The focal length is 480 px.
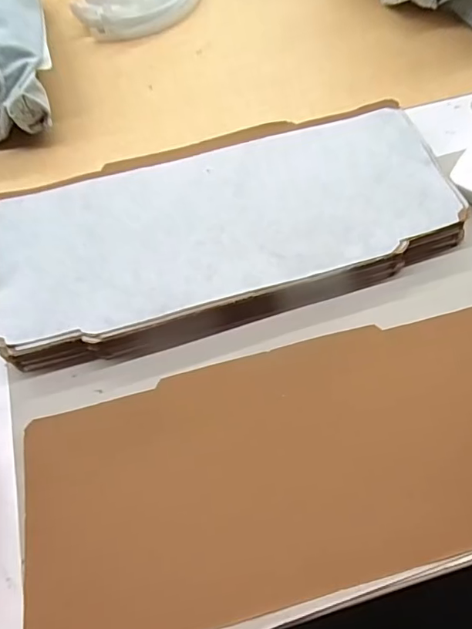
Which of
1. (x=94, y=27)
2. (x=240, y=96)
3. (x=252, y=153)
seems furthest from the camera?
(x=94, y=27)

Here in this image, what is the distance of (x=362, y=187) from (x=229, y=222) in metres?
0.135

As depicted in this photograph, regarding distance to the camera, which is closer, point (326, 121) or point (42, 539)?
point (42, 539)

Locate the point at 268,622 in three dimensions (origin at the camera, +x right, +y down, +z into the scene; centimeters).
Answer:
(2.2, 21.1, 31.7)

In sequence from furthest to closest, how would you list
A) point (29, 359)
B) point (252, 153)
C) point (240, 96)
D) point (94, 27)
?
point (94, 27) > point (240, 96) > point (252, 153) > point (29, 359)

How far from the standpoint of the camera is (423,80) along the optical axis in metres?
0.578

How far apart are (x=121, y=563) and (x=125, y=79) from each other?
56.6 cm

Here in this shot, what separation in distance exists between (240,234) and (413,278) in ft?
0.562

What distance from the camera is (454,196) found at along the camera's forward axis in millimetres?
447

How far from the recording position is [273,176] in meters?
0.483

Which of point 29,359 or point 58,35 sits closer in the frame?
point 29,359

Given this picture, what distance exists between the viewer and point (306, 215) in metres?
0.460

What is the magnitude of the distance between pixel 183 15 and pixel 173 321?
0.472 metres

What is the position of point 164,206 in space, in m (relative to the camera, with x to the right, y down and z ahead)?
(-0.067, -0.104, 0.479)

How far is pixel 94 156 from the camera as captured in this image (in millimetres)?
552

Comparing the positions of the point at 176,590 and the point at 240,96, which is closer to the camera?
the point at 176,590

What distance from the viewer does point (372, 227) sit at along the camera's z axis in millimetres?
444

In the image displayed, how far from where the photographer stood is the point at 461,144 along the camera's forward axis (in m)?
0.522

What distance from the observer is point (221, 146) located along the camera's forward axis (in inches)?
20.18

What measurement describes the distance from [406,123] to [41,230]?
380 millimetres

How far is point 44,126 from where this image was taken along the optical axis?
571 millimetres

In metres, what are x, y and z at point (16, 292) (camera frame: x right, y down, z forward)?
(-0.194, -0.018, 0.446)

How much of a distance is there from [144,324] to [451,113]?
421 millimetres
